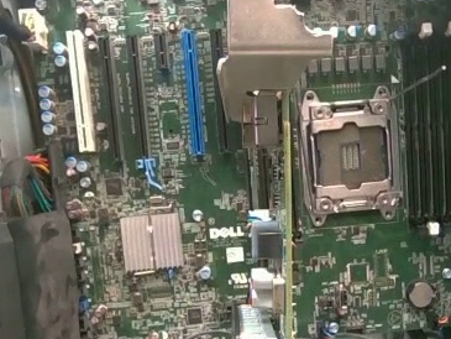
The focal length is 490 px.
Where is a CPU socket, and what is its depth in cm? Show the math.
Location: (349, 147)
Edge pixels: (346, 101), (353, 211)
Span in the image = sqrt((353 - 346)^2 + (211 - 101)^2) = 110 px
Physical span: about 8.4 cm
Depth = focal length * physical span / span in the image = 490 * 8.4 / 110 = 37.4 cm
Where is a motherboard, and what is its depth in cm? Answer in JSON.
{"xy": [172, 201], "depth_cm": 37.2}
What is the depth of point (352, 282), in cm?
38.8
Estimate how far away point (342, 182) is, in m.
0.375
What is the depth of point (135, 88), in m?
0.362
